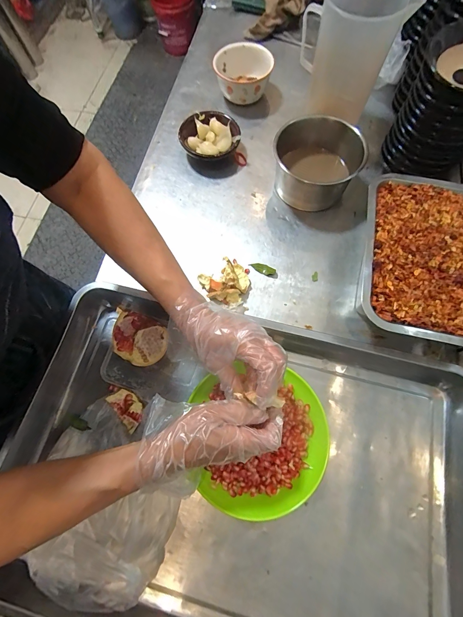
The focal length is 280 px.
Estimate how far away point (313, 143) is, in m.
0.476
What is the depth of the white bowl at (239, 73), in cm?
62.3
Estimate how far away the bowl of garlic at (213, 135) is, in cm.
57.7
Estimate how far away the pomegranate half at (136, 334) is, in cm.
42.5
